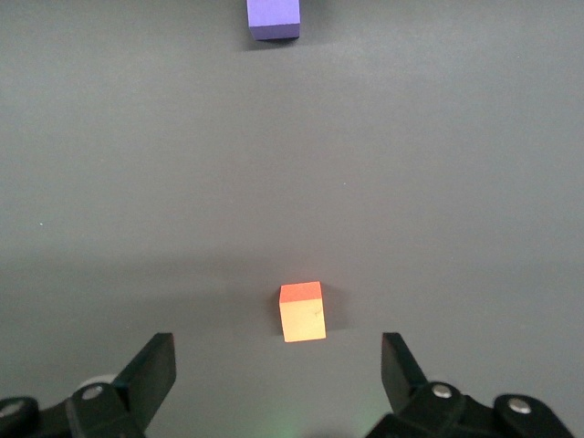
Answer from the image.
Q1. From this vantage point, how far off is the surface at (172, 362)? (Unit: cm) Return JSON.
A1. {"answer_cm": 15.7}

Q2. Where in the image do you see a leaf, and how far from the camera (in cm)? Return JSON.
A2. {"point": null, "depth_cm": null}

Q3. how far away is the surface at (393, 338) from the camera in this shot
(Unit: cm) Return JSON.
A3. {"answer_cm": 14.0}

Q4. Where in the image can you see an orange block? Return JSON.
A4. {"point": [301, 311]}

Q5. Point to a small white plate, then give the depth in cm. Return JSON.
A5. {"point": null, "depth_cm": null}

